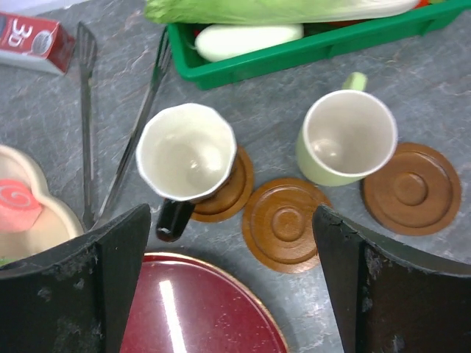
- What's the approach-axis offset to the pale green mug from the fingertips?
- About 158 millimeters along the axis.
- Check: the green crate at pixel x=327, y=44 lies to the left of the end effector?
- no
- Suppose you drive the end effector forward by 300 millimeters. Would you still come up short of the green crate?
- no
- Lateral offset, tool tip to the red plate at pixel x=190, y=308?
- That's 48 millimeters to the left.
- How far do I need to slide sideways to line up with the pale green mug?
- About 133 millimeters to the right, I think.
